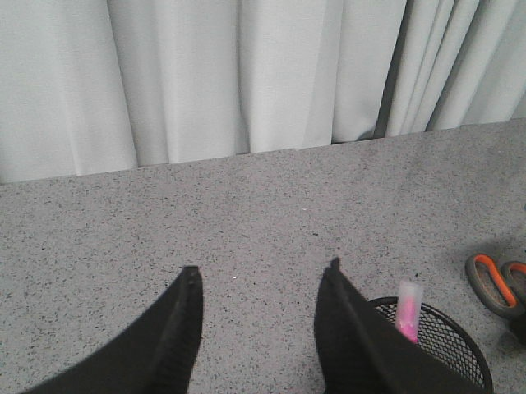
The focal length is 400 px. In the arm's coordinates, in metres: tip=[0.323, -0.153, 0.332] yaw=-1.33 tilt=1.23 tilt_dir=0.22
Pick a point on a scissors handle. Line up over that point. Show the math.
Scissors handle: at (512, 309)
Going straight down, the gripper lands: below the picture
Gap right in the picture ≈ 0.262 m
Gap up in the picture ≈ 0.153 m
Picture right, in the arm's axes = (cos(yaw), sin(yaw)) = (cos(-1.33), sin(-1.33)) = (0.238, -0.971)
Picture up, in the arm's axes = (-sin(yaw), cos(yaw)) = (0.971, 0.238)
Move = gap right × picture right + gap up × picture up = 0.262 × (0.238, -0.971) + 0.153 × (0.971, 0.238) = (0.211, -0.218) m
New position = tip + move = (0.323, -0.153) + (0.211, -0.218) = (0.534, -0.371) m
Distance to move = √(0.211² + (-0.218)²) = 0.303 m
Lined up already (within 0.02 m)? 0.303 ≥ 0.02, so no
